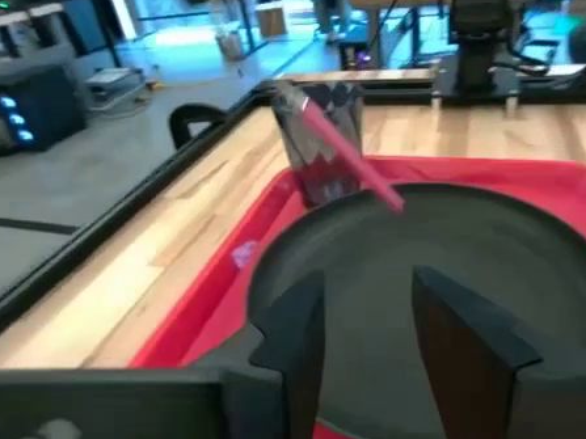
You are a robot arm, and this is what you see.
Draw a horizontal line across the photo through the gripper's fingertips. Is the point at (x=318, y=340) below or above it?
Below

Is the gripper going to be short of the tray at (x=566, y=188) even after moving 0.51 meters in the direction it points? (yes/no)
No

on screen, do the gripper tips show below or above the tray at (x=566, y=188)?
Below

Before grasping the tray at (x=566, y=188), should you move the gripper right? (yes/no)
Yes

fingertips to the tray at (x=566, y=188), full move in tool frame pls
0.230 meters right; 0.067 meters down; 0.313 meters forward

